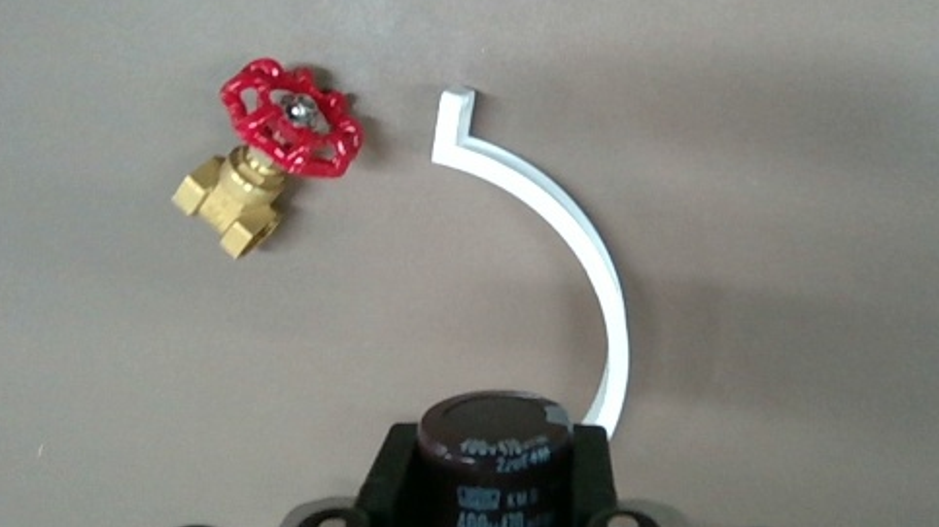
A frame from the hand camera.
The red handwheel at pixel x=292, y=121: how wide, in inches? approx. 1.9 inches
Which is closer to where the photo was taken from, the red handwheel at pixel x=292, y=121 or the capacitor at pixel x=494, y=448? the capacitor
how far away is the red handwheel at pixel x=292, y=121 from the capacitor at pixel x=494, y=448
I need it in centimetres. approx. 16.6 centimetres
